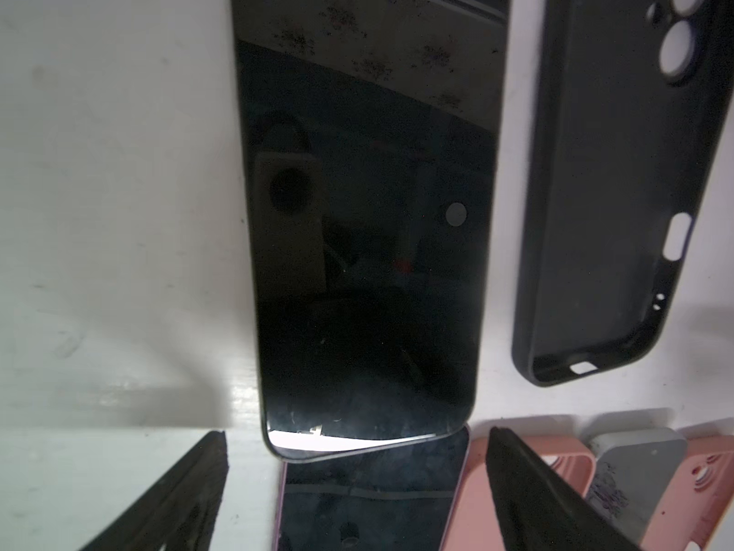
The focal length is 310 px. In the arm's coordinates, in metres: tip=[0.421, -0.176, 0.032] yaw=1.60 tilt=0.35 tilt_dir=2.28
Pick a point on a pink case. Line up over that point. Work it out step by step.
Pink case: at (710, 475)
Going straight down, the gripper lands at: (348, 411)
Error right in the image ≈ 0.255 m
Error up in the image ≈ -0.108 m
Image right, in the arm's axes = (cos(yaw), sin(yaw)) = (cos(1.60), sin(1.60)) = (-0.029, 1.000)
Image up, in the arm's axes = (-sin(yaw), cos(yaw)) = (-1.000, -0.029)
Move = error right * image right + error up * image up = 0.255 * (-0.029, 1.000) + (-0.108) * (-1.000, -0.029) = (0.101, 0.258) m
Goal = tip + move = (0.421, -0.176) + (0.101, 0.258) = (0.522, 0.082) m
Distance to move = sqrt(0.101^2 + 0.258^2) = 0.277 m
Already lined up (within 0.02 m)? 0.277 >= 0.02, so no
